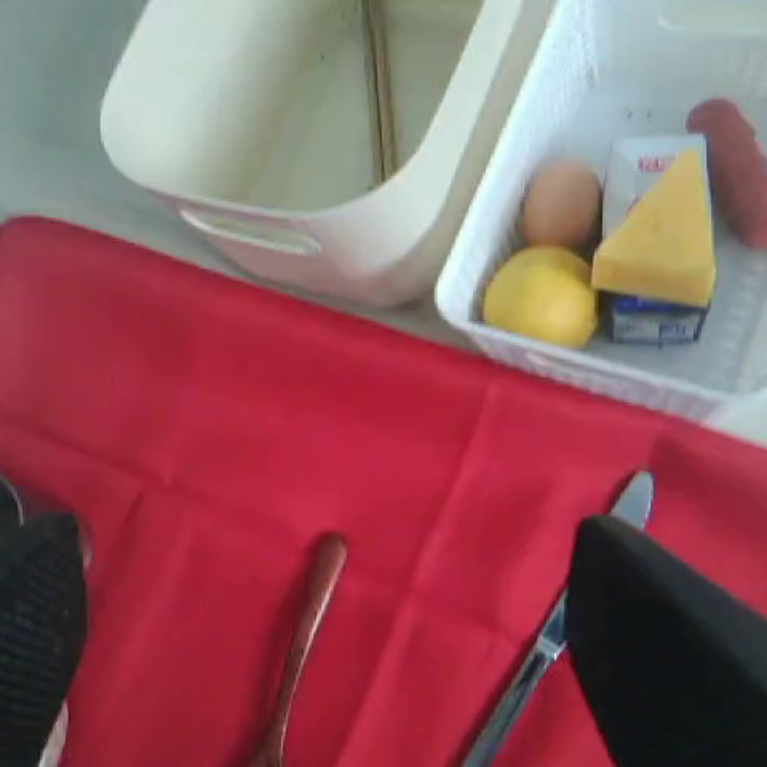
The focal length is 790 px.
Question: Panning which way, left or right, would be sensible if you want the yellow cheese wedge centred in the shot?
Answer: right

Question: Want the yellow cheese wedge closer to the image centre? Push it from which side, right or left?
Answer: right

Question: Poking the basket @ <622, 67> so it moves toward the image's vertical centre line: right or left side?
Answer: right

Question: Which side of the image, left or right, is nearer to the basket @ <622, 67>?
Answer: right

